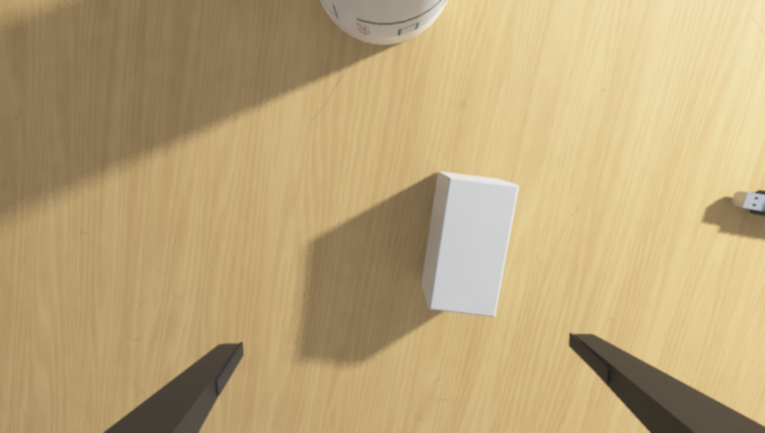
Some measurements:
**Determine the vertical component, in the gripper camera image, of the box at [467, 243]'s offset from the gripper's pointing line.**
Up 1.3 centimeters.

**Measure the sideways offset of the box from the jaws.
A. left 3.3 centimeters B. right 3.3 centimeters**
B.

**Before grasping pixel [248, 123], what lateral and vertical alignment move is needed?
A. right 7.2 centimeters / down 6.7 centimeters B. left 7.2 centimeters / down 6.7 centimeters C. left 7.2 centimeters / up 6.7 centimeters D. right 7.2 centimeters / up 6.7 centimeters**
C.

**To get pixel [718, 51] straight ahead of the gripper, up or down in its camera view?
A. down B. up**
B.

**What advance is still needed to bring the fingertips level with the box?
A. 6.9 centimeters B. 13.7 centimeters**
A.

